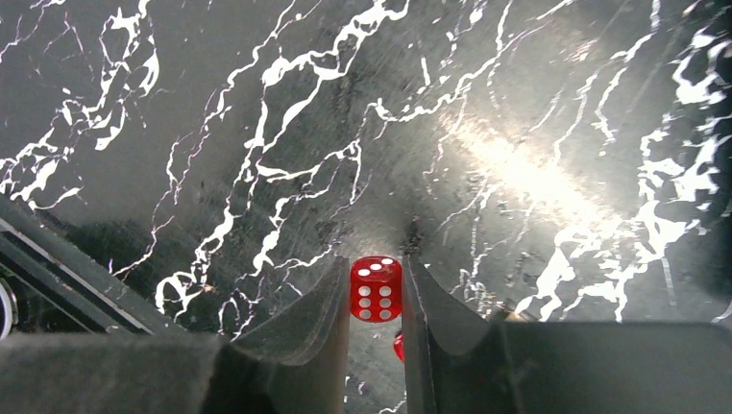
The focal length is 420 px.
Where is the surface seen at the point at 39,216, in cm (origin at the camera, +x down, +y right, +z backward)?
(0.7, -23.7, -31.0)

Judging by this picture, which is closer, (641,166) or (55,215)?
(641,166)

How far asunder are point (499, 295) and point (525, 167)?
0.270ft

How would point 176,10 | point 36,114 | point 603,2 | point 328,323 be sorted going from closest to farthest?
point 328,323 < point 603,2 < point 176,10 < point 36,114

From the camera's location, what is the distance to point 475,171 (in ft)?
0.849

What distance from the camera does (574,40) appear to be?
0.244 meters

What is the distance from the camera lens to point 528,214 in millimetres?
255

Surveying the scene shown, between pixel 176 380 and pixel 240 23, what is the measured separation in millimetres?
285

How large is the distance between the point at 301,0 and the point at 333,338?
0.236 meters

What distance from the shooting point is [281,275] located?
283 millimetres

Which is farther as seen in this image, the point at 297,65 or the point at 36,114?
the point at 36,114

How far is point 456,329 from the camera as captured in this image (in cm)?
7.9

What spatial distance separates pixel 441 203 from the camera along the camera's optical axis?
26.3 cm

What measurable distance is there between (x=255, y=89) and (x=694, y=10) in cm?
27.0

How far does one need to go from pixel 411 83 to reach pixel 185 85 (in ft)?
0.497

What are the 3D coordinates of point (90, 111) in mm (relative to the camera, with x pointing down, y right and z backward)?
(-66, -192, -297)

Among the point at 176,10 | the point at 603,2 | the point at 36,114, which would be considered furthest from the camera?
the point at 36,114

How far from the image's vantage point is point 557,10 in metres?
0.245

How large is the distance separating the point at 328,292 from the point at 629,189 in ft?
0.726

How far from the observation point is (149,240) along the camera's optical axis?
11.69 inches

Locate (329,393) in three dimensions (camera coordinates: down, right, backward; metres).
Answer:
(0.043, -0.008, -0.096)

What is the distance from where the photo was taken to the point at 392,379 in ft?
0.906

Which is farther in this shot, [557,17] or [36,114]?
[36,114]
